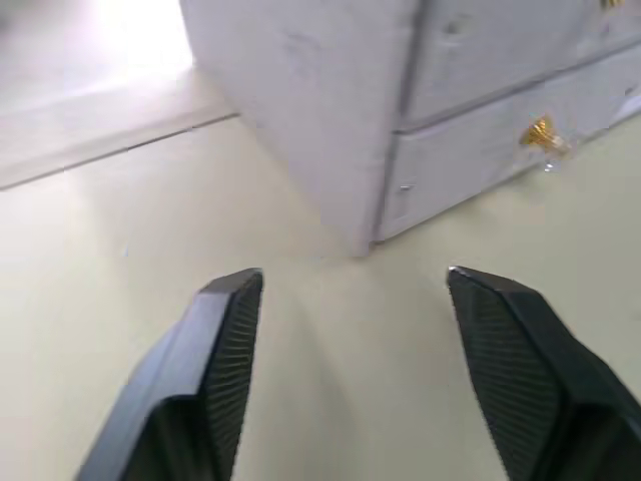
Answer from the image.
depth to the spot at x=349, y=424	11.3 centimetres
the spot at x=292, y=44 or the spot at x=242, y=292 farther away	the spot at x=292, y=44
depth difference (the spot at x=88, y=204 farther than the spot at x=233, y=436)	10.7 centimetres
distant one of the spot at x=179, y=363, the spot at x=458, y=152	the spot at x=458, y=152
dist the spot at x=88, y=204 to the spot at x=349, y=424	14.5 centimetres
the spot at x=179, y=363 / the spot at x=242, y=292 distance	1.9 centimetres
